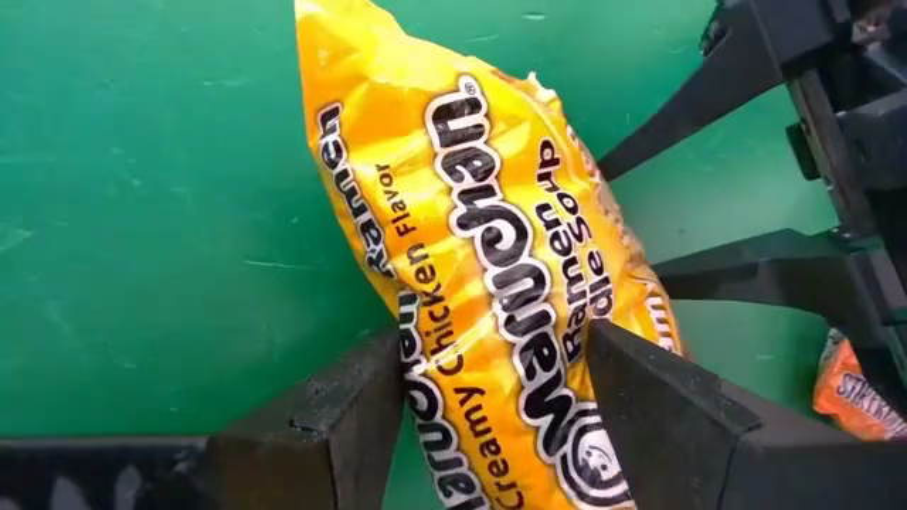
Q: Straight-line distance, gripper fingertips to the red Maruchan noodle packet at (x=848, y=401)? A rough figure will do. Don't use digits.
A: Eight inches.
